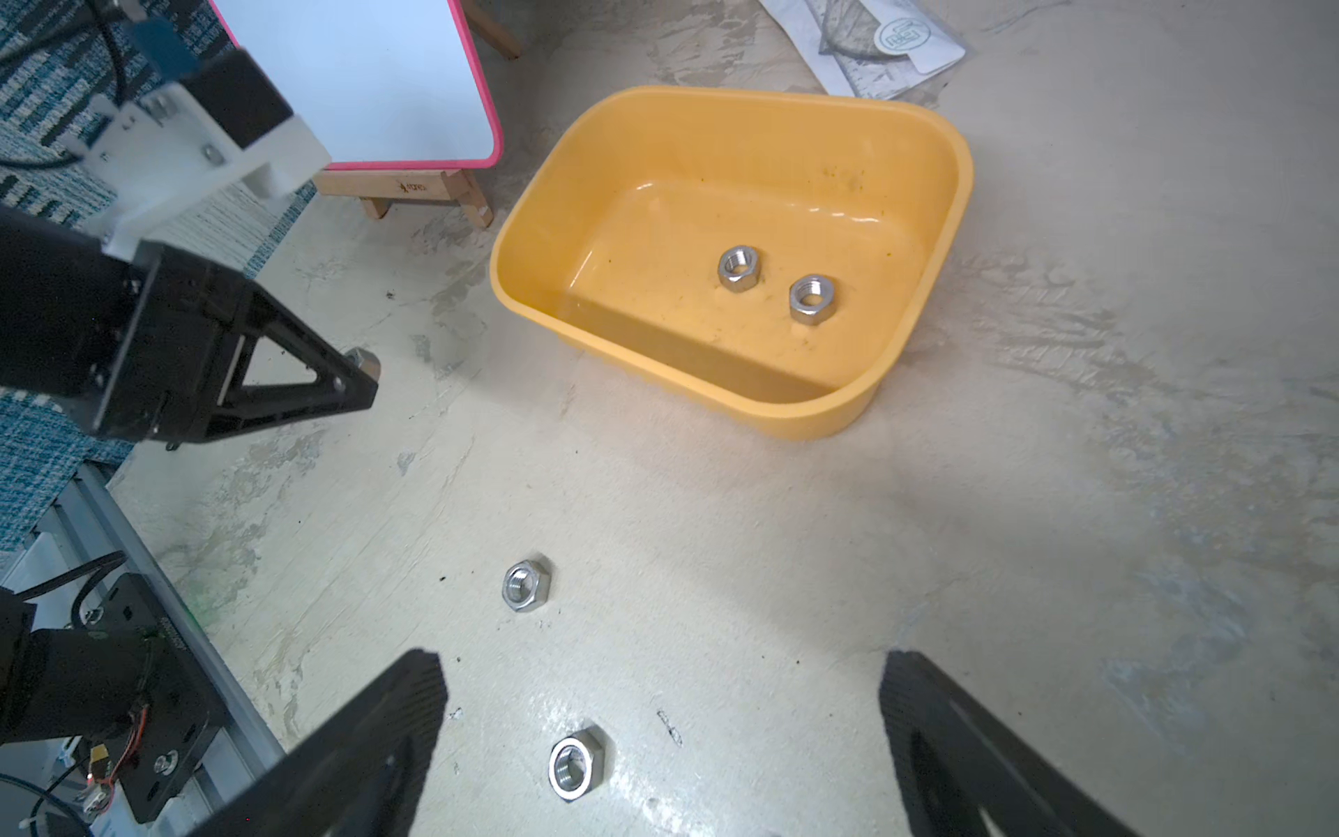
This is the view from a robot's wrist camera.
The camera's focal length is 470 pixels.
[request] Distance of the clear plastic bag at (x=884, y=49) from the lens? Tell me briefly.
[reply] 0.324 m.
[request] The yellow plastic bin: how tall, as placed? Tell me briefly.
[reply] It's 0.067 m tall.
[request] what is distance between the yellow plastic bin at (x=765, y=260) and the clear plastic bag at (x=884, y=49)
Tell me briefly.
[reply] About 0.169 m, straight-line.
